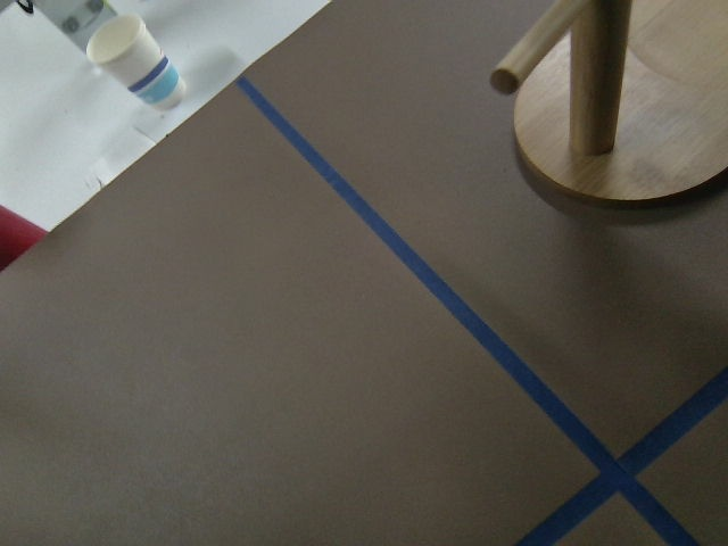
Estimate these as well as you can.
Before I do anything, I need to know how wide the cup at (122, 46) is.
About 5.7 cm.

